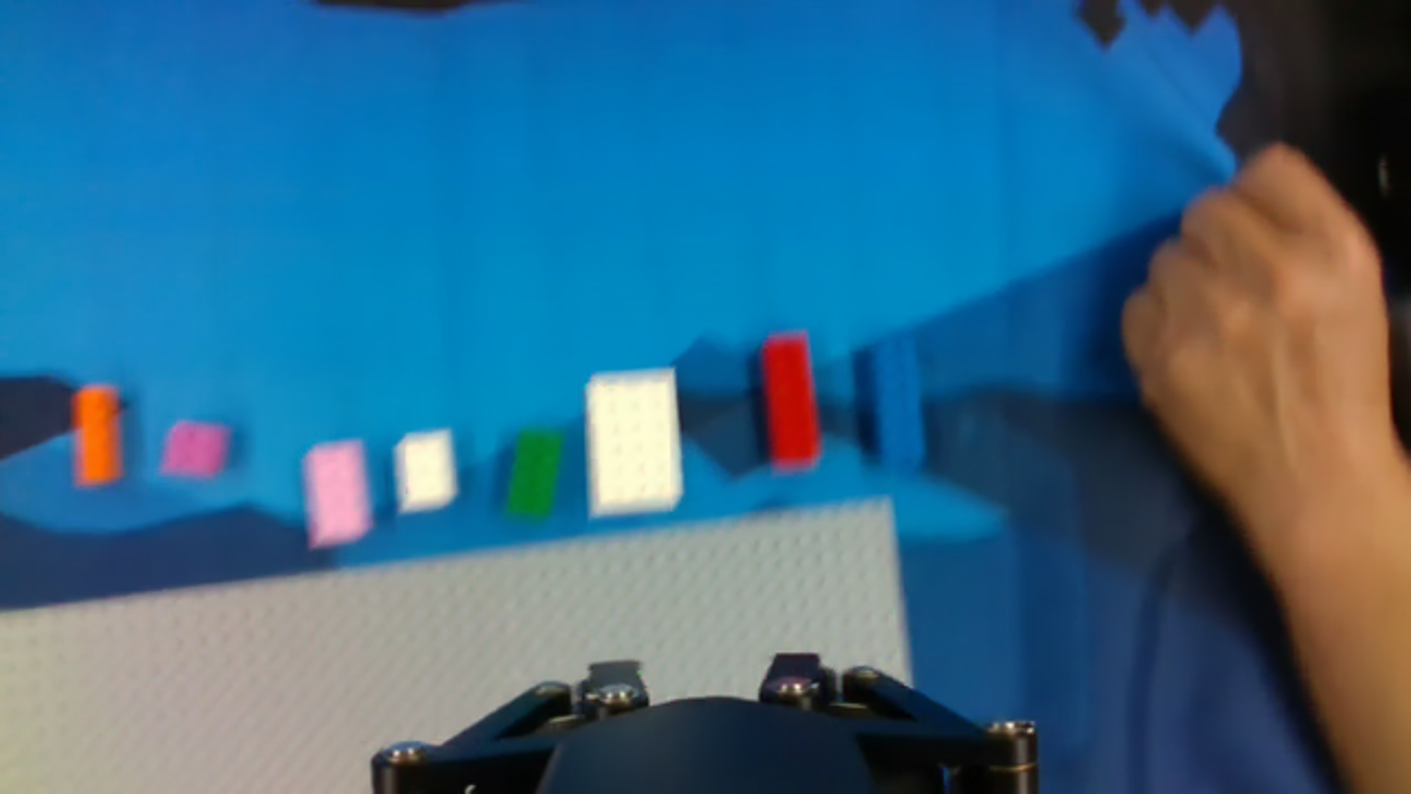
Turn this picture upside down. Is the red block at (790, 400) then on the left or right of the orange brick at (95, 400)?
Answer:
Left
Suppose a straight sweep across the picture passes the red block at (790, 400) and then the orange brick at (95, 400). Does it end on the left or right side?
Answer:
Left
